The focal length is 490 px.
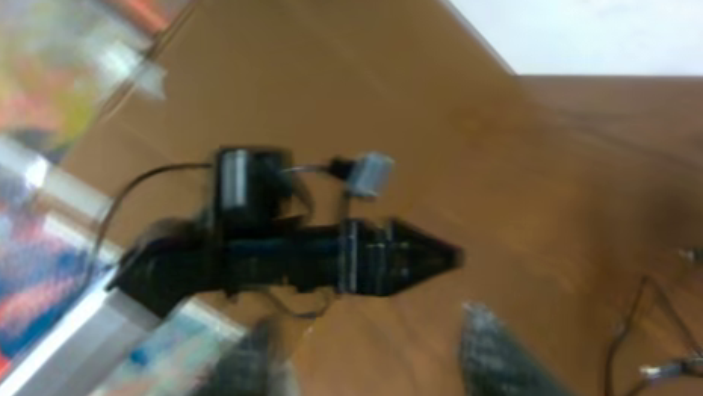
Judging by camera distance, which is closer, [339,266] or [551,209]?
[339,266]

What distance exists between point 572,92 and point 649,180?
0.965 ft

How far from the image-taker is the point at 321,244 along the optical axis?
16.67 inches

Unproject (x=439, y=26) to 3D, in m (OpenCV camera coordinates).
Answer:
(0.183, -0.357, 1.002)

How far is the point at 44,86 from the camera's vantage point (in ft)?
2.781

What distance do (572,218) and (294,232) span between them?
17.65 inches

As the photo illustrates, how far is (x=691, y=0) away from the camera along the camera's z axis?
560mm

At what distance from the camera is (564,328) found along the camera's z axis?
0.595 meters

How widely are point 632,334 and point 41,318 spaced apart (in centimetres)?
98.8

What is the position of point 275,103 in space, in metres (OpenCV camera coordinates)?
(-0.147, -0.185, 0.952)

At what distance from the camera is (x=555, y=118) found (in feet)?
2.833

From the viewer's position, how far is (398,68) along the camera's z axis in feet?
3.282

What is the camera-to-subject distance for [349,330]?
96.6 centimetres

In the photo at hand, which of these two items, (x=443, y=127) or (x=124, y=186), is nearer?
(x=124, y=186)

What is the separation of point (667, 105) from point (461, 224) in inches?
14.75

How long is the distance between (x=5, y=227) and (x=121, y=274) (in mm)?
674

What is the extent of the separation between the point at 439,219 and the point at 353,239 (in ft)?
1.862

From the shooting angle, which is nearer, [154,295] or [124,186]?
[154,295]

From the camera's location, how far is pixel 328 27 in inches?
37.17

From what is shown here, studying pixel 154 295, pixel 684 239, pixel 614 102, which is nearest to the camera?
pixel 154 295

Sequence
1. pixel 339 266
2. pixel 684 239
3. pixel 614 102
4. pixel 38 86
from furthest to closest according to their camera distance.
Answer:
pixel 38 86
pixel 614 102
pixel 684 239
pixel 339 266

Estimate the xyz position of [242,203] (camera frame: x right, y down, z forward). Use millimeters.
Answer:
(-89, 4, 405)

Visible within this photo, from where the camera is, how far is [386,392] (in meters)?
0.777
